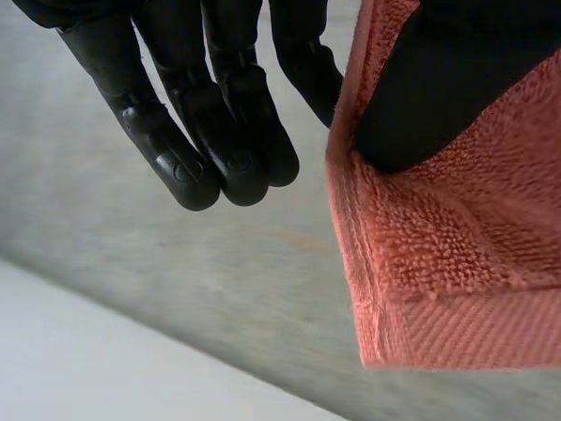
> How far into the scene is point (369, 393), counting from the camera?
38.2 centimetres.
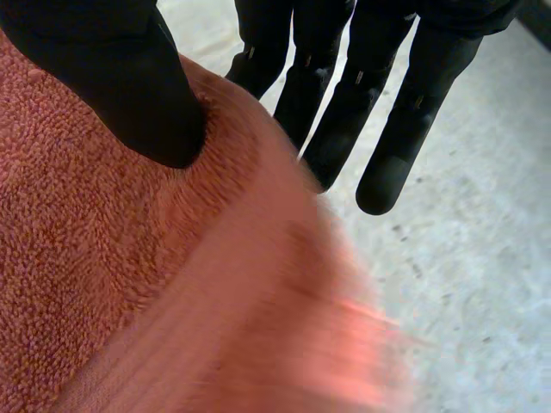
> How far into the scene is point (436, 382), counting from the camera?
47.7 centimetres.
